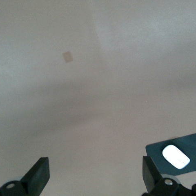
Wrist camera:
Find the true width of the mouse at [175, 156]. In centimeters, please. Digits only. 5.6
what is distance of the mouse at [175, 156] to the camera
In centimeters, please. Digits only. 55.3
